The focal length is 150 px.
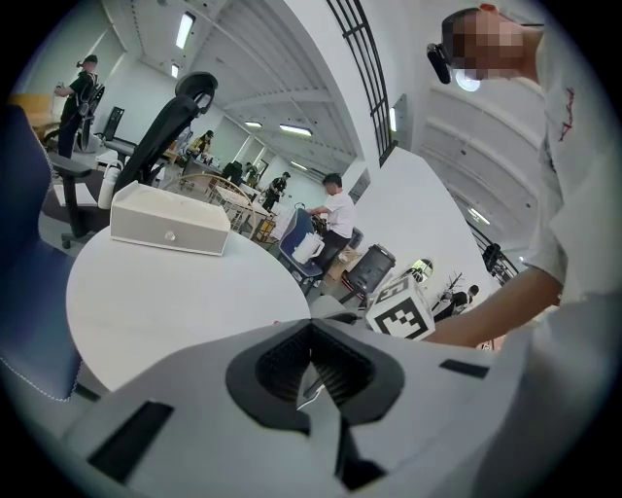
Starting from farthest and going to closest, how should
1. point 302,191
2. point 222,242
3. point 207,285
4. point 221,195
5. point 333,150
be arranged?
1. point 302,191
2. point 333,150
3. point 221,195
4. point 222,242
5. point 207,285

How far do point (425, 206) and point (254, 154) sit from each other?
5797 mm

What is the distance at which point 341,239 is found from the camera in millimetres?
1729

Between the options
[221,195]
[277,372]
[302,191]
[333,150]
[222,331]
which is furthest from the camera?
[302,191]

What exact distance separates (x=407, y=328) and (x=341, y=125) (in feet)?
11.532

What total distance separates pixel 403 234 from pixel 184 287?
12.252 feet

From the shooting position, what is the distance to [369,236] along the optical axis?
3.396 m

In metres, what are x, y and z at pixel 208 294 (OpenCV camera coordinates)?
(-0.180, 0.080, 0.225)

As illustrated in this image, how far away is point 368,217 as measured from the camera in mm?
3454

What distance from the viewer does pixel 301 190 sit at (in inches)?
225.41

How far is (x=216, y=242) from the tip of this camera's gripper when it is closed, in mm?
294

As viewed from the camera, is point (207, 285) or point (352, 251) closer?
point (207, 285)

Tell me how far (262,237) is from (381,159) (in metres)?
3.712

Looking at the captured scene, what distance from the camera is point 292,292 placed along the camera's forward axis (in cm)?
38.8

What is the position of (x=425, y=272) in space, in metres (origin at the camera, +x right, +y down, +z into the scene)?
(2.552, 0.522, 2.758)

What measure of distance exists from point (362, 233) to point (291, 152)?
434.4 cm

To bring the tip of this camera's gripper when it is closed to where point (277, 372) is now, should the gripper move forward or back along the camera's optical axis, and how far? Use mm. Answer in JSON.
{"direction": "back", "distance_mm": 40}

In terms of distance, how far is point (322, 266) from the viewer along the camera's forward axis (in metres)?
1.827

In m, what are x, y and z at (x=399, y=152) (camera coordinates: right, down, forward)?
(2.430, -2.633, 3.190)

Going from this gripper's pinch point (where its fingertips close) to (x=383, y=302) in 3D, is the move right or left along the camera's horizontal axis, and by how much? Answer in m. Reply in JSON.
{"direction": "right", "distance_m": 0.085}

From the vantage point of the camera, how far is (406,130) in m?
3.699

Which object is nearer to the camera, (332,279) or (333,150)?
(332,279)

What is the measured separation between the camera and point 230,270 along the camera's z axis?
312 mm

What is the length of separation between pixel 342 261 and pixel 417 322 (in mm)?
2395

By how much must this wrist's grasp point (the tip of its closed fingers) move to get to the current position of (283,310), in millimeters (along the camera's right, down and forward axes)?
(-67, 82, 197)

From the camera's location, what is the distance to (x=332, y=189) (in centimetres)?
160.5
